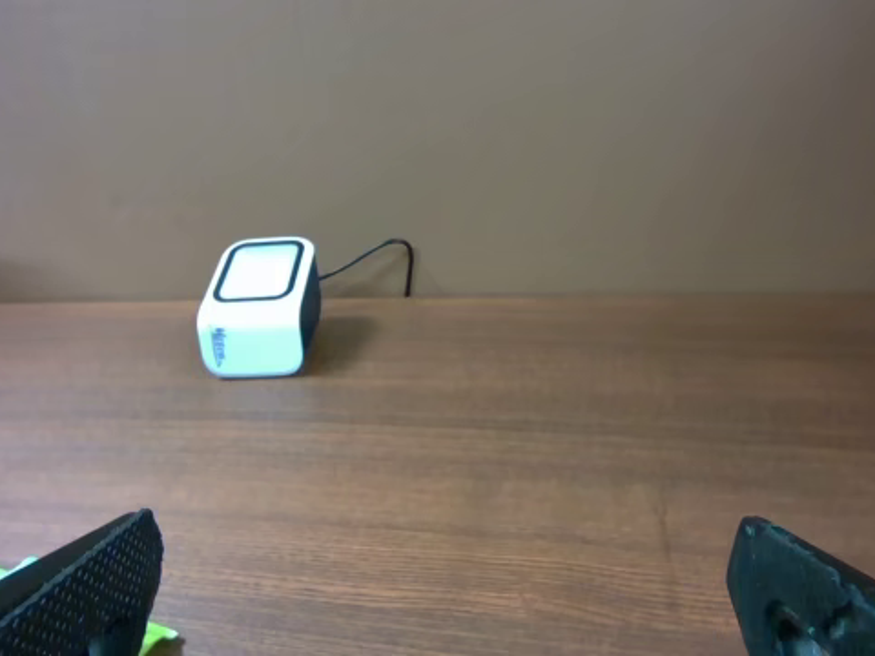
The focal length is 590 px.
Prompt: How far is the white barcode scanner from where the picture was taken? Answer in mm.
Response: 485 mm

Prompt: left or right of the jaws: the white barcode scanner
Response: left

